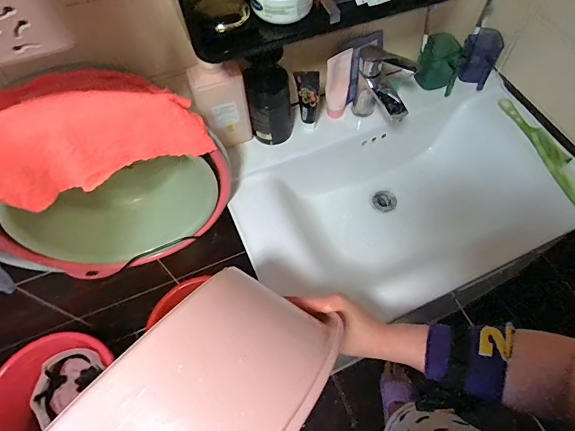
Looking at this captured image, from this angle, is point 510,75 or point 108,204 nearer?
point 108,204

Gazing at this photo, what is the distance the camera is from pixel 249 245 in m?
0.711

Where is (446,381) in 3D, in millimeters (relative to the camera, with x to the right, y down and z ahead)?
(187, 194, 436)

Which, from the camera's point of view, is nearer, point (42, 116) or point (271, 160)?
point (42, 116)

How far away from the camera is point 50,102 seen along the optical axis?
494 mm

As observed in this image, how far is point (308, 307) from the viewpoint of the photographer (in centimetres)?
49.3

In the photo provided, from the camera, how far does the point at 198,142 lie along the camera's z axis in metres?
0.599

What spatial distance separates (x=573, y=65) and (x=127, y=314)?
4.617ft

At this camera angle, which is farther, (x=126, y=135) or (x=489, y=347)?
(x=126, y=135)

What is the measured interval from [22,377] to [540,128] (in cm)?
159.3

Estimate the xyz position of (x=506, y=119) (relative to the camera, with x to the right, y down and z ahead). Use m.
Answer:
(0.489, -0.215, 0.811)

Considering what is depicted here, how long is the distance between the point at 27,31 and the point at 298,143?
1.706 ft

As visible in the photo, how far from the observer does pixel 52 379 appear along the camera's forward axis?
123.5 cm

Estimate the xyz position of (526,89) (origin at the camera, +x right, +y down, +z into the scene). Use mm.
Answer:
(535, -281, 808)

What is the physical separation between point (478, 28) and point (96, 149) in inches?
30.36

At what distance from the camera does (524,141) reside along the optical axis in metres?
0.773

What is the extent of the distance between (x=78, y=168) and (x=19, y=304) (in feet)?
2.907

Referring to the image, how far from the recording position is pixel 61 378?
126.5cm

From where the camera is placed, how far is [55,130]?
51.1 cm

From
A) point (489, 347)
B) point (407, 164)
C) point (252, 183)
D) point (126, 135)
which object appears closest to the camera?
point (489, 347)

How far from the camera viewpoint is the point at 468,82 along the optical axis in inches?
33.31

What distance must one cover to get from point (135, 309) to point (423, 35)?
120.1cm

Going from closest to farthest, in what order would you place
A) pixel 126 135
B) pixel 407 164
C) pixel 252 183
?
1. pixel 126 135
2. pixel 252 183
3. pixel 407 164
